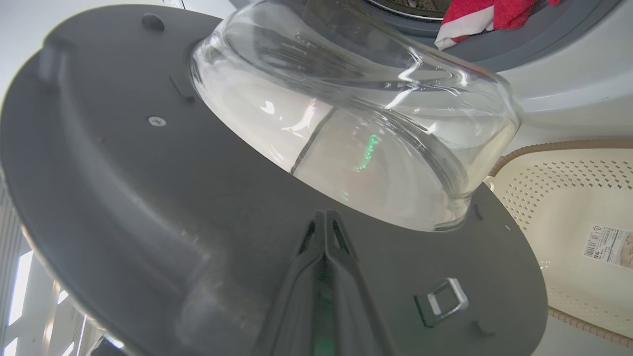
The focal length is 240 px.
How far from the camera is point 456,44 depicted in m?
0.326

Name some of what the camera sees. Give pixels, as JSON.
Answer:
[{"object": "glass bowl", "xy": [346, 124]}, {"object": "grey ring", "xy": [527, 47]}]

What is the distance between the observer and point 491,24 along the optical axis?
30.1 cm

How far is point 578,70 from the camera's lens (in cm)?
25.9

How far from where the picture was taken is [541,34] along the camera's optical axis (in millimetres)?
260

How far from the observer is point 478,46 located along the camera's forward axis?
1.017 ft

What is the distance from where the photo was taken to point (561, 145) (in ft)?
1.240

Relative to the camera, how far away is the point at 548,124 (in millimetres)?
356

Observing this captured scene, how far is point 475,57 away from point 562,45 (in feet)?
0.294

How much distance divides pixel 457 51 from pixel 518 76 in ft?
0.278

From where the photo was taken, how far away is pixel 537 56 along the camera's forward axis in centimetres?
27.0

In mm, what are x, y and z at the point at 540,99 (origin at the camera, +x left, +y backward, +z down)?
(-311, -322, -135)

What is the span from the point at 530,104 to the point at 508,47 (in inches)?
3.93

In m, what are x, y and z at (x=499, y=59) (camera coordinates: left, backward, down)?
(-0.233, -0.297, -0.175)
